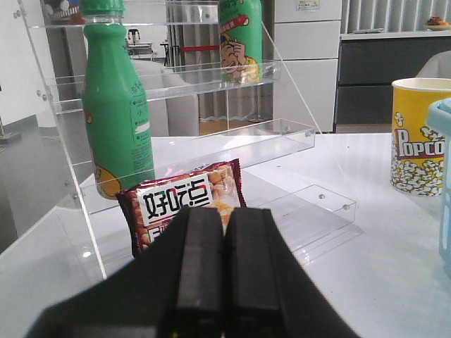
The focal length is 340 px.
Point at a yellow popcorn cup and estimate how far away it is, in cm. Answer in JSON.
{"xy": [416, 141], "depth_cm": 54.0}
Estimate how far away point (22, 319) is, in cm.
35.6
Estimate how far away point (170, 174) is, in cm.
38.8
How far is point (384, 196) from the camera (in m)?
0.574
